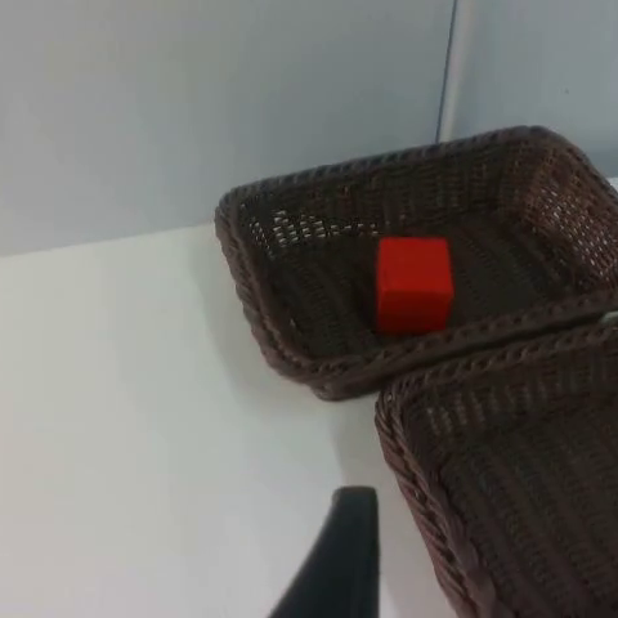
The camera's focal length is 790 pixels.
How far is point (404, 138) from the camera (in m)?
0.654
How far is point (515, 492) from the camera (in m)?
0.491
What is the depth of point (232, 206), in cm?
57.3
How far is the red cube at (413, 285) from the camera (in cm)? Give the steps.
True size ≈ 5.0 cm
Edge pixels: (377, 285), (452, 285)
Size in pixels = 452 − 377 = 75 px
Distance from the camera = focal length × true size ÷ size in pixels = 790 × 5.0 ÷ 75 = 52.7 cm
